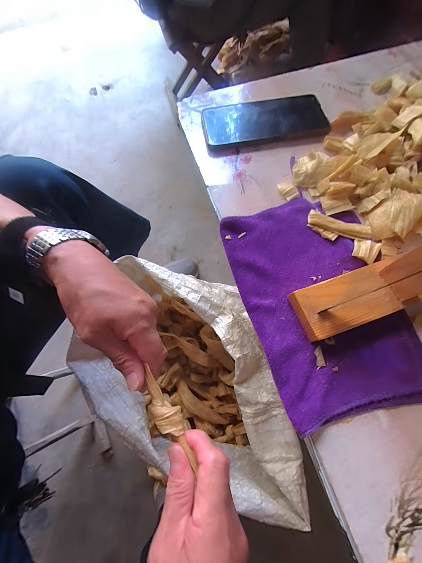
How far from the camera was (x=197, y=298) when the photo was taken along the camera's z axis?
303mm

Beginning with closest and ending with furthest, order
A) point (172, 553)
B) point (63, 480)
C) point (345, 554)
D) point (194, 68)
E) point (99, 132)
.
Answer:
1. point (172, 553)
2. point (345, 554)
3. point (63, 480)
4. point (194, 68)
5. point (99, 132)

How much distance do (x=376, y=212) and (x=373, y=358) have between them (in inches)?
6.09

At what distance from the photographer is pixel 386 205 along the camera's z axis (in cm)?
23.1

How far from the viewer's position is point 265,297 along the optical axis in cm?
21.1

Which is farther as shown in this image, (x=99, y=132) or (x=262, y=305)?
(x=99, y=132)

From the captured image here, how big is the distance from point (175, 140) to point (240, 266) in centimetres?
102.4

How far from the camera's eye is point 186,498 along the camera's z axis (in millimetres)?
167

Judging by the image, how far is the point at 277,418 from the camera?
0.874ft

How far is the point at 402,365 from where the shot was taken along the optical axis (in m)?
0.185

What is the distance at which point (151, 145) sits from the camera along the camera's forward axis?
3.246 feet

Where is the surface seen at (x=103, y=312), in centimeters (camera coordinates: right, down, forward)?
(-9.0, 2.6, 18.1)

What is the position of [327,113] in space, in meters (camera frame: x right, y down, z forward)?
(0.163, -0.234, 0.301)

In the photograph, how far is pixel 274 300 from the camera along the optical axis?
21.0cm

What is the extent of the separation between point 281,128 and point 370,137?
11.0 cm

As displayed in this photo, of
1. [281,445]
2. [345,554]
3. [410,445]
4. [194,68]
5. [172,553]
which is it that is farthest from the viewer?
[194,68]

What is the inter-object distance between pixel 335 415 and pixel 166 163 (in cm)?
106.6

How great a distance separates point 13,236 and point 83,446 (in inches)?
26.12

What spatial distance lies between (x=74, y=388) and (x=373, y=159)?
2.794 ft

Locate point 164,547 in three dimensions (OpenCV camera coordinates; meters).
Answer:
(-0.032, 0.182, 0.148)

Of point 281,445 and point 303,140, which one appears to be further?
point 303,140

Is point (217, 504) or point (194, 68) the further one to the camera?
point (194, 68)

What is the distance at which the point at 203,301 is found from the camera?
305 mm
